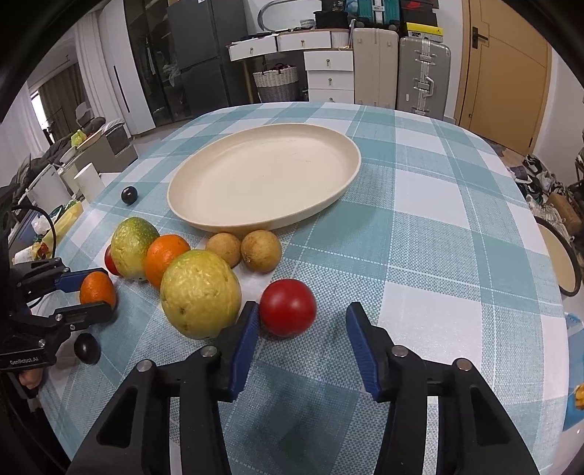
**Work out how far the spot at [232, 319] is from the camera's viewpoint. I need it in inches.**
about 4.6 inches

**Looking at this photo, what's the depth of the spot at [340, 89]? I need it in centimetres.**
about 150.6 centimetres

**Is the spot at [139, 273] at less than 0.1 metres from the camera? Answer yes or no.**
no

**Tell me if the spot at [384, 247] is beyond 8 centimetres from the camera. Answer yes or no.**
yes

